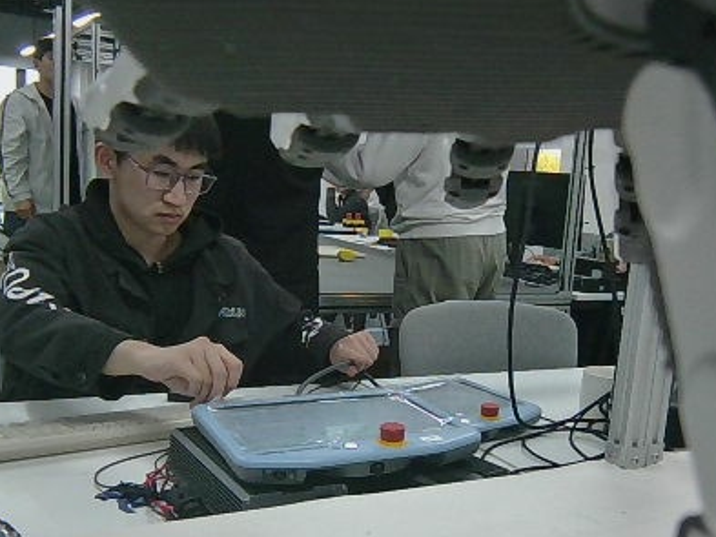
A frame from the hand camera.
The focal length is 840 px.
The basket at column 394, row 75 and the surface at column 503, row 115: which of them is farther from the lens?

No basket in view.

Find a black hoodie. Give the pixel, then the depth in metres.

column 148, row 290, 1.504 m

